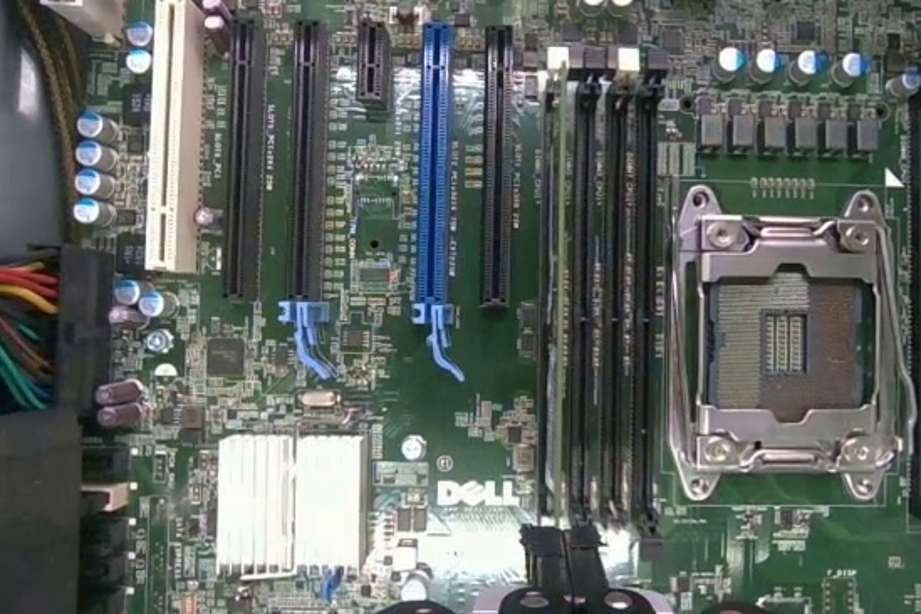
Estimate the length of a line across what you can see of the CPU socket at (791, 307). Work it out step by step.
Actual size: about 8.5 cm
Opposite edges: (790, 471), (792, 218)
Apparent size = sqrt((792 - 790)^2 + (471 - 218)^2) = 253 px
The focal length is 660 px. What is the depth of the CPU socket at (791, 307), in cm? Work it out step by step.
Distance = focal length * actual size / apparent size = 660 * 8.5 / 253 = 22.2 cm
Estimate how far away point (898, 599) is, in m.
0.223
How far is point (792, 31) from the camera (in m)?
0.229
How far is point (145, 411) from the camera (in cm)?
21.6
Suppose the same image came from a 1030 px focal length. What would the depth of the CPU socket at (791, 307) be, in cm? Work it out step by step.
Distance = focal length * actual size / apparent size = 1030 * 8.5 / 253 = 34.6 cm
